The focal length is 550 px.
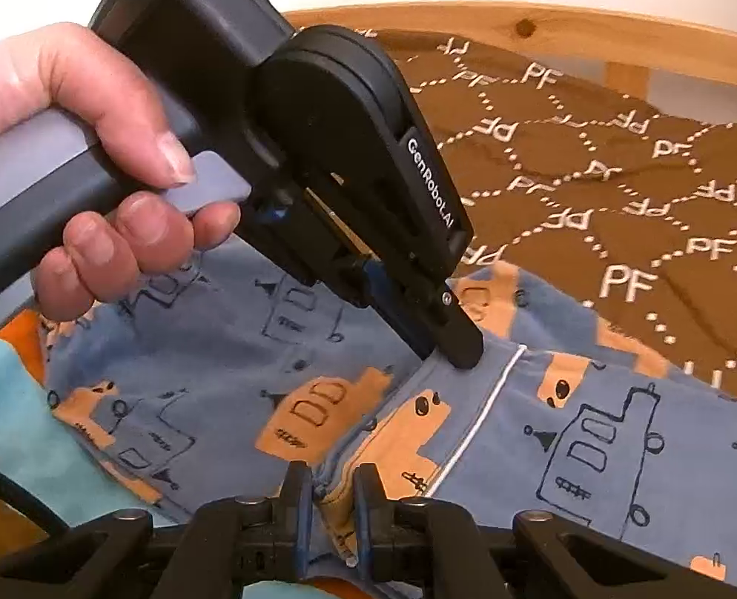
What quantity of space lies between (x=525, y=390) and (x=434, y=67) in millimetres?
393

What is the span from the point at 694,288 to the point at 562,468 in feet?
0.530

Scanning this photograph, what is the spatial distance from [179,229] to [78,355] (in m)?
0.166

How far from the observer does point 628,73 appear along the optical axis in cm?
48.0

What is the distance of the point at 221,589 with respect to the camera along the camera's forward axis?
0.062 m

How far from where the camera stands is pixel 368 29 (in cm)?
57.5

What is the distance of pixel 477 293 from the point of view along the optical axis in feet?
1.040

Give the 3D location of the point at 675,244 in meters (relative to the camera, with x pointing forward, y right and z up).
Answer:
(0.319, 0.198, 0.039)

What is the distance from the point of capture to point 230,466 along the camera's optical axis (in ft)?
0.756

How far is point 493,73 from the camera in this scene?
50.9cm

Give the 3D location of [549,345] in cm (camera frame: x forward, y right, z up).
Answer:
(28.6, 9.7, -2.4)

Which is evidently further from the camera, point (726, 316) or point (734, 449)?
point (726, 316)

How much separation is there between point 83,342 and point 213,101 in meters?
0.189

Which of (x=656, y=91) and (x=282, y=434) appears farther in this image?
(x=656, y=91)

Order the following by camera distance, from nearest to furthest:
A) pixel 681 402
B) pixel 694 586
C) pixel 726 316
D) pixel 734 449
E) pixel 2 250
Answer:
pixel 694 586
pixel 2 250
pixel 734 449
pixel 681 402
pixel 726 316

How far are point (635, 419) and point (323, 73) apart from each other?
185 mm

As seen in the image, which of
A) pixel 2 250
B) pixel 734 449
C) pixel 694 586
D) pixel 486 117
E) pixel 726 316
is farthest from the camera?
pixel 486 117

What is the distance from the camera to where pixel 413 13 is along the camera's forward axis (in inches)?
21.68

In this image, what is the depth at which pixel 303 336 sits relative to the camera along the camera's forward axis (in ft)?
1.006

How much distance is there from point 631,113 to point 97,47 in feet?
1.631

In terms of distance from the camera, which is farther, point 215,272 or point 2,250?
point 215,272

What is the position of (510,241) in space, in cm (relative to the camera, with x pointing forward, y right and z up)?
(36.6, 9.6, 4.0)

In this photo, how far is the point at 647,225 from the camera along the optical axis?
13.46 inches
